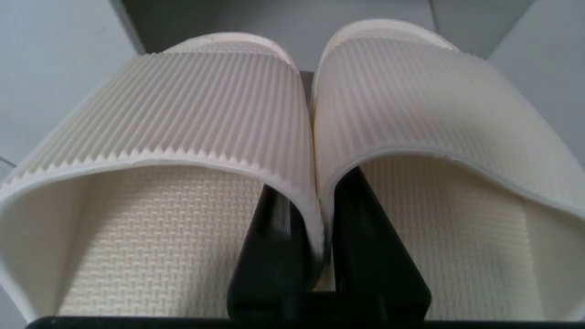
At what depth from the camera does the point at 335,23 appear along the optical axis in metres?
0.39

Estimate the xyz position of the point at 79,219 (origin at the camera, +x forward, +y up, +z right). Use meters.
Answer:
(0.122, -0.024, -0.088)

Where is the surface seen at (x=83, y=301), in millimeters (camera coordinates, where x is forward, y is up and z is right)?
(110, -52, -78)

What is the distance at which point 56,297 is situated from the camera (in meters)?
0.11

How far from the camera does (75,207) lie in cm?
11.8

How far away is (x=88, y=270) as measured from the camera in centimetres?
11.5

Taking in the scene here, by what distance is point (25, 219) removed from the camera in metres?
0.10

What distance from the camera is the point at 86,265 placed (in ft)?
0.38

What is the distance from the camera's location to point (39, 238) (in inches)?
4.24

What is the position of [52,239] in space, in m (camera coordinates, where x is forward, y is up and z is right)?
(0.113, -0.030, -0.091)

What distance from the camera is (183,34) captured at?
394 millimetres

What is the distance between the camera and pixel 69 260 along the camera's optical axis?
12.0 centimetres
